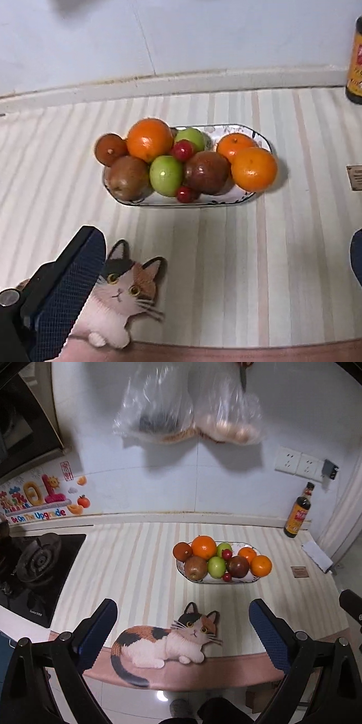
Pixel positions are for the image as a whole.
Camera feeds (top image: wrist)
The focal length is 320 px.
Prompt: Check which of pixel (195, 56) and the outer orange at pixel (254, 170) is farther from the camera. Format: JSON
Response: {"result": "pixel (195, 56)"}

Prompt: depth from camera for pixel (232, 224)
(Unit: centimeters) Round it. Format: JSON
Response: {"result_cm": 47}

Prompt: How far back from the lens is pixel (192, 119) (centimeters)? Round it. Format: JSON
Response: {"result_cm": 61}

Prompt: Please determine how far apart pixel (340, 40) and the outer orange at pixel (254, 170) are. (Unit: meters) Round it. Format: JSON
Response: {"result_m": 0.33}

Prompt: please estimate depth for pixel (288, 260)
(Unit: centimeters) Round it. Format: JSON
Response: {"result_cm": 42}

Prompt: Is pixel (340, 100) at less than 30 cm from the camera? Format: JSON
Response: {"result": false}

